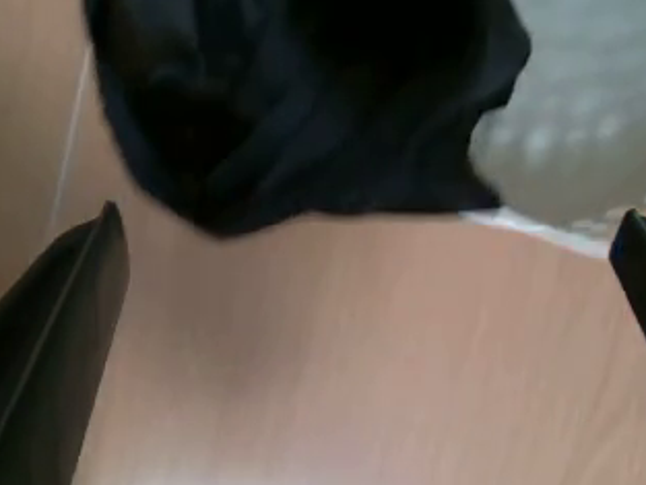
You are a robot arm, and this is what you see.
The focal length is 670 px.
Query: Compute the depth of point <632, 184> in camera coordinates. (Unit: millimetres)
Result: Around 548 millimetres.
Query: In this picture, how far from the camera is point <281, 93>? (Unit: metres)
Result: Around 0.26 metres.
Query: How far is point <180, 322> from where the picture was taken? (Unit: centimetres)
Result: Around 60 centimetres.
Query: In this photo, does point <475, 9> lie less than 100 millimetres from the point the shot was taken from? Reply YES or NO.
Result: NO.
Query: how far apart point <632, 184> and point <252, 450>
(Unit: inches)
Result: Around 16 inches.
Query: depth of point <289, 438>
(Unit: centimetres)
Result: Around 60 centimetres.
